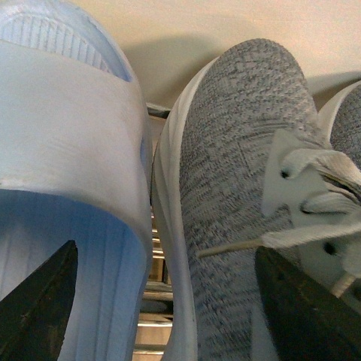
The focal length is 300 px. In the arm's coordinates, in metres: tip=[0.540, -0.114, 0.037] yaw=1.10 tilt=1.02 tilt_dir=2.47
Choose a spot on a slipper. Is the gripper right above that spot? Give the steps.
Slipper: pixel (32, 150)
Spot straight below the gripper: (138, 268)
Error right in the picture: about -0.047 m
Error up in the picture: about 0.024 m
Picture right, in the arm's axes = (cos(yaw), sin(yaw)) = (cos(1.10), sin(1.10)) = (0.454, 0.891)
Picture up, in the arm's axes = (-sin(yaw), cos(yaw)) = (-0.891, 0.454)
Move = error right * picture right + error up * picture up = -0.047 * (0.454, 0.891) + 0.024 * (-0.891, 0.454) = (-0.043, -0.031) m
Target = tip + move = (0.540, -0.114) + (-0.043, -0.031) = (0.497, -0.145) m
Length of the move = sqrt((-0.043)^2 + (-0.031)^2) = 0.053 m
Lined up (within 0.02 m)? 0.053 >= 0.02, so no
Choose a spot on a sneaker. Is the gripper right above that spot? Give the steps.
Sneaker: pixel (235, 187)
Spot straight below the gripper: (138, 268)
Error right in the picture: about 0.030 m
Error up in the picture: about 0.027 m
Picture right, in the arm's axes = (cos(yaw), sin(yaw)) = (cos(1.10), sin(1.10)) = (0.454, 0.891)
Picture up, in the arm's axes = (-sin(yaw), cos(yaw)) = (-0.891, 0.454)
Move = error right * picture right + error up * picture up = 0.030 * (0.454, 0.891) + 0.027 * (-0.891, 0.454) = (-0.010, 0.039) m
Target = tip + move = (0.540, -0.114) + (-0.010, 0.039) = (0.530, -0.075) m
Length of the move = sqrt((-0.010)^2 + 0.039^2) = 0.040 m
Lined up (within 0.02 m)? 0.040 >= 0.02, so no
